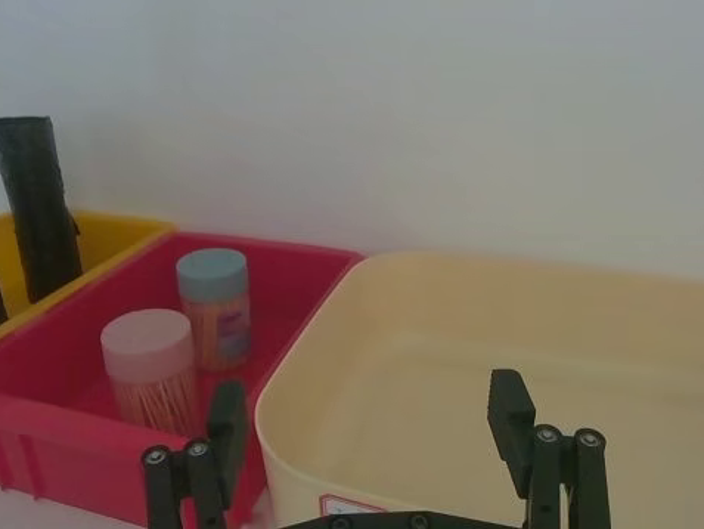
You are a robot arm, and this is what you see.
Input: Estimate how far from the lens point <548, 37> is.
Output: 36.9 centimeters
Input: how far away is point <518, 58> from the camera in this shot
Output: 38.1 centimeters
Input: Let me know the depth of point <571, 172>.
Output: 40.0 centimeters
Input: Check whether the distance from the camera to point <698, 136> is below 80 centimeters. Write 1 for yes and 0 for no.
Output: 1
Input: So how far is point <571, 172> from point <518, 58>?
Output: 8.5 centimeters
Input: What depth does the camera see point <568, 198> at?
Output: 40.8 centimeters
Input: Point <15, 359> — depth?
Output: 33.9 centimeters
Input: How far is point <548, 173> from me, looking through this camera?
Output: 40.6 centimeters
